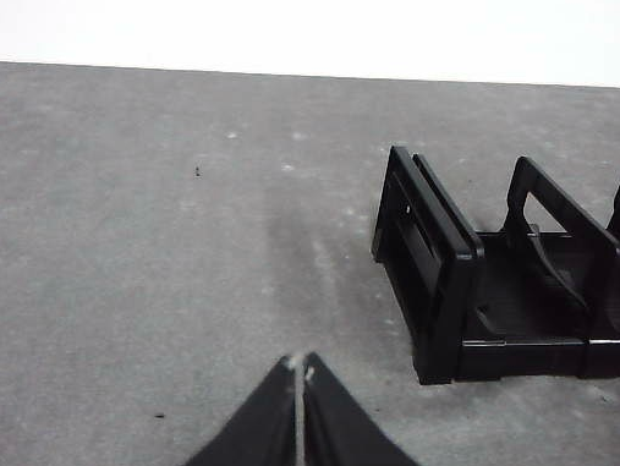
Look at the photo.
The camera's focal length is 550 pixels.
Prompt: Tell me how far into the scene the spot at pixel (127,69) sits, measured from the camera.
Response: roughly 69.0 cm

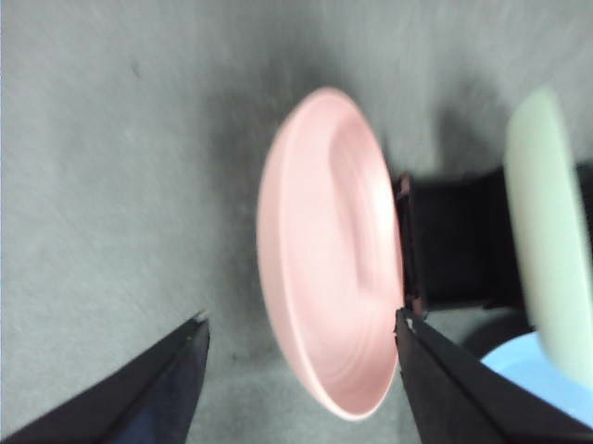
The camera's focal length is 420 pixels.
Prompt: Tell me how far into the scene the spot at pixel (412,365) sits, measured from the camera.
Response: roughly 10.5 cm

